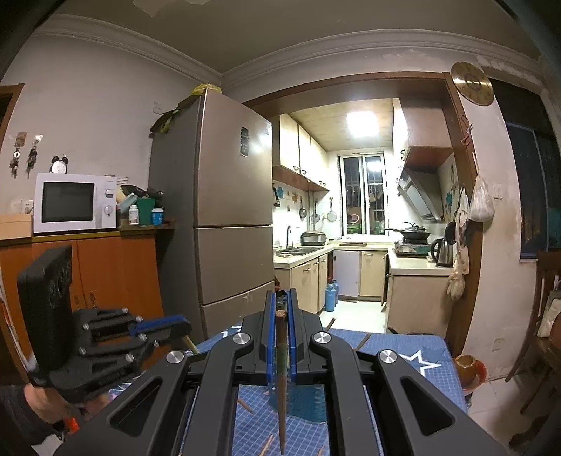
Pick the farther one: the surface at x=182, y=265 or the blue perforated plastic holder @ x=309, y=403.
The surface at x=182, y=265

is the surface at x=177, y=360 behind the surface at x=463, y=206 depth-wise
Answer yes or no.
No

What's the z-distance of the surface at x=432, y=364 from the camera? Give it in inches. A rough figure will do.
16 inches

